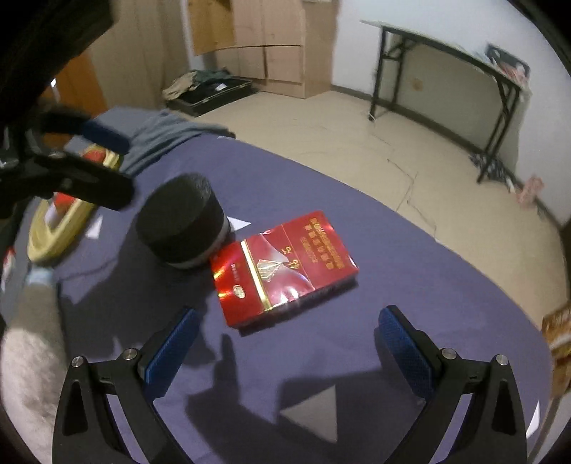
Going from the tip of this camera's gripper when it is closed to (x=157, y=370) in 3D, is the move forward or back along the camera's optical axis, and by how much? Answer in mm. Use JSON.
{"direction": "back", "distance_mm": 68}

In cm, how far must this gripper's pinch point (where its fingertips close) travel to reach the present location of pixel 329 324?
6.3

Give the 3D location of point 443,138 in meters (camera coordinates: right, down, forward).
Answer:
(1.303, -0.807, 1.308)

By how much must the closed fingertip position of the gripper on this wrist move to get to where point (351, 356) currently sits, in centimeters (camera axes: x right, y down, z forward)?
(5.3, 5.6, 2.3)

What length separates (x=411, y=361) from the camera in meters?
0.07

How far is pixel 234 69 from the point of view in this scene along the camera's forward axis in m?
1.69

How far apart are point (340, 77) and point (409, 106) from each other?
69.4 centimetres

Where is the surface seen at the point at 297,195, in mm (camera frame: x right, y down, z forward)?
(17, -51, 259)

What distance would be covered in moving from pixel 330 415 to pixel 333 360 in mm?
47

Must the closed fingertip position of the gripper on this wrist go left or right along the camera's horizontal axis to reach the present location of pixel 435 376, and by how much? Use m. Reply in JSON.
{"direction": "right", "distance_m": 0.053}

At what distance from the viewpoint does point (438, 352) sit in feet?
0.20

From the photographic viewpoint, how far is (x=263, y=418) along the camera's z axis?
0.413 feet

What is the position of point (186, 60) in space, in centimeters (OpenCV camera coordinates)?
(-101.3, -186.8, 160.8)

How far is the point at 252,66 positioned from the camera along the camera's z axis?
156.4 cm

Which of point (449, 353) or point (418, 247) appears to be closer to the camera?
point (449, 353)

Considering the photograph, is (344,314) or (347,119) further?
(347,119)

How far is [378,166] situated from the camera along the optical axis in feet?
3.52

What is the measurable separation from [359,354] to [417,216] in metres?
0.92

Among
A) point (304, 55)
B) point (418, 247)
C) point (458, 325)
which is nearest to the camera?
point (458, 325)

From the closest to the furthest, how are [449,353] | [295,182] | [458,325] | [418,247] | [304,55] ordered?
[449,353] < [458,325] < [418,247] < [295,182] < [304,55]

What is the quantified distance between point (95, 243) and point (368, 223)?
0.38 metres

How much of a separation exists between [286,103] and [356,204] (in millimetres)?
1702

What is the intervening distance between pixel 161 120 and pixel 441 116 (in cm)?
196.5

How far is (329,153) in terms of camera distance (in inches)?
45.03

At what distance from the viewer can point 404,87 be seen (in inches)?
52.67

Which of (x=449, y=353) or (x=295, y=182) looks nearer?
(x=449, y=353)

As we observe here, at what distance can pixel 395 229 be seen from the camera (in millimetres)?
219
